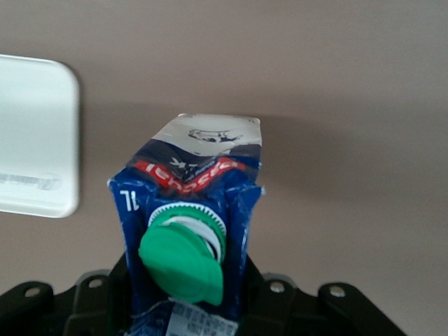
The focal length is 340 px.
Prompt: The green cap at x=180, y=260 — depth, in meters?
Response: 0.132

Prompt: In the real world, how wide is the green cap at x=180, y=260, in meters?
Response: 0.034

